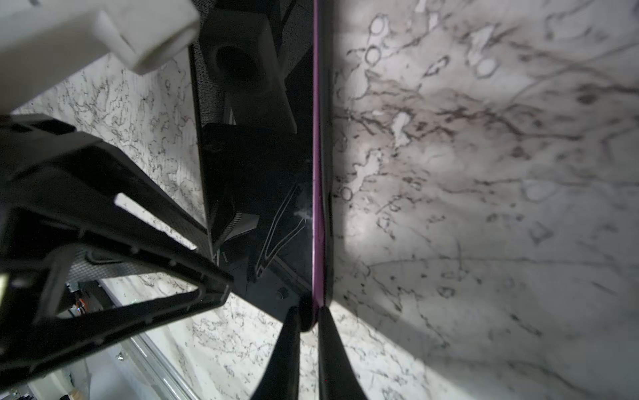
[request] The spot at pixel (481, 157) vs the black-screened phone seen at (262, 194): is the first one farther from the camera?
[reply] no
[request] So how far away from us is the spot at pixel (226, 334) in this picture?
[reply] Seen from the camera, the spot at pixel (226, 334) lies at a depth of 0.160 meters.
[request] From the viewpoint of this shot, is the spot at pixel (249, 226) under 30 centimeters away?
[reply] yes
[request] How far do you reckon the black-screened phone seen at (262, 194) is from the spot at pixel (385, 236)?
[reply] The segment joining the black-screened phone seen at (262, 194) and the spot at pixel (385, 236) has a length of 0.054 meters.
